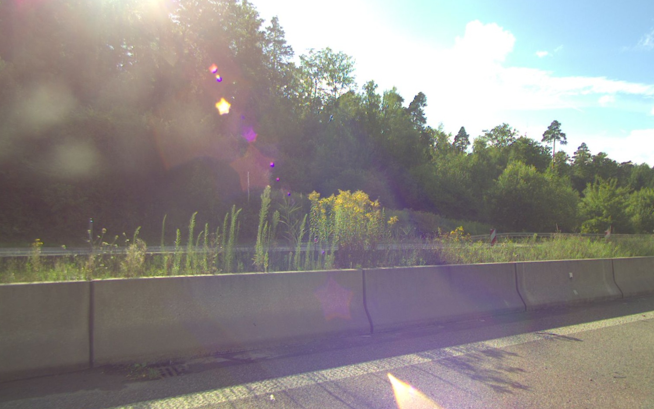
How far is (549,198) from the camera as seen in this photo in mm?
43763

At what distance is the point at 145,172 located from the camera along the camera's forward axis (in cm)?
2548

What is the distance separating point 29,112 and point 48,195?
4451 millimetres

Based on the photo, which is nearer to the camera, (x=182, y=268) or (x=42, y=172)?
(x=182, y=268)

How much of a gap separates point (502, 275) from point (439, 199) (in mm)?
47417

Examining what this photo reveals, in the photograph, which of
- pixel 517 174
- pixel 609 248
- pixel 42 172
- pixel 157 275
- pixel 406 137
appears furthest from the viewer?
pixel 406 137

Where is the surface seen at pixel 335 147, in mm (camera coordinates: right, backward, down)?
(1073, -54837, -6911)

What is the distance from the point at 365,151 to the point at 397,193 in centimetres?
1024

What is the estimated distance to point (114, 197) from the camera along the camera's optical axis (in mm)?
24338

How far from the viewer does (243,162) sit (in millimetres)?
30107

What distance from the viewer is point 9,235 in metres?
20.7

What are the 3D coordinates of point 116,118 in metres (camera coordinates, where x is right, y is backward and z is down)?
(-13.35, -26.90, -5.23)

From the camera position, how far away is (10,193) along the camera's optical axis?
21.9 meters

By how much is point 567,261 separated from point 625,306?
1.28 metres

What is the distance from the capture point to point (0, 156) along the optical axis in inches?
884

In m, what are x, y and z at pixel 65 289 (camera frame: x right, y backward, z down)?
(-2.62, -4.18, 0.81)

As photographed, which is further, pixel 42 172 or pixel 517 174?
pixel 517 174

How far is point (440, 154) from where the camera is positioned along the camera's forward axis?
65069mm

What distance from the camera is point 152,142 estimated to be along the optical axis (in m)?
26.3

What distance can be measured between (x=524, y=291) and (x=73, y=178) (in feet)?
76.8

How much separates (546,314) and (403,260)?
8.34 feet

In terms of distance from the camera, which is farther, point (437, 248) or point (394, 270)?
point (437, 248)

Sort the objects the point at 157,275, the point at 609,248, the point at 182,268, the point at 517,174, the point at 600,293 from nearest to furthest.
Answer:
the point at 157,275 < the point at 182,268 < the point at 600,293 < the point at 609,248 < the point at 517,174
